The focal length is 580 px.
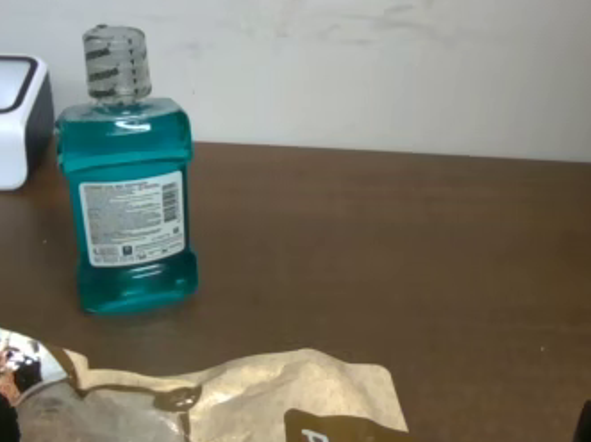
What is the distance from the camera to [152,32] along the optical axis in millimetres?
576

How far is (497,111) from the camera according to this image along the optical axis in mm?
624

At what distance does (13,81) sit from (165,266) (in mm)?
278

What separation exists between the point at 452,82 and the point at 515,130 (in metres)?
0.094

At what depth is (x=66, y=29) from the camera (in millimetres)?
572

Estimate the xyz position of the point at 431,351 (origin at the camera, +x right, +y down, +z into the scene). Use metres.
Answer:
(0.085, 0.082, 0.362)

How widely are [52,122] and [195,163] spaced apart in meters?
0.147

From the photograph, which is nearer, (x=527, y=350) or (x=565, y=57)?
(x=527, y=350)

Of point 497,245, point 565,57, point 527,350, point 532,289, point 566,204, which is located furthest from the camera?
point 565,57

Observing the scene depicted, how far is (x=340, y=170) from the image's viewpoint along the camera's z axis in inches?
23.06

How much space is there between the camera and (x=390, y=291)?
1.357 ft

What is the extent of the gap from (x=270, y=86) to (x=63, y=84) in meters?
0.216

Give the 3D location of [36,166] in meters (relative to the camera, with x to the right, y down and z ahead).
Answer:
(-0.236, -0.050, 0.527)

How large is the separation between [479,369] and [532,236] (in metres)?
0.190

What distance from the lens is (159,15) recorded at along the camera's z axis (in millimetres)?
567

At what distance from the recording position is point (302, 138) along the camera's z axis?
63.5 cm

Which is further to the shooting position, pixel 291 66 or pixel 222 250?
pixel 291 66

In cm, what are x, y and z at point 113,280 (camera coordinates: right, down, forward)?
(-11.3, 3.7, 36.1)

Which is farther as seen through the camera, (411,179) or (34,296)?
(411,179)

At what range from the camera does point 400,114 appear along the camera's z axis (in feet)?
2.048

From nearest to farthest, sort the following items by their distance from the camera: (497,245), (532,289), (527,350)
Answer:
1. (527,350)
2. (532,289)
3. (497,245)

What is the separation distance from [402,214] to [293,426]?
11.41 inches

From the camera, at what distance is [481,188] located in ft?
1.879
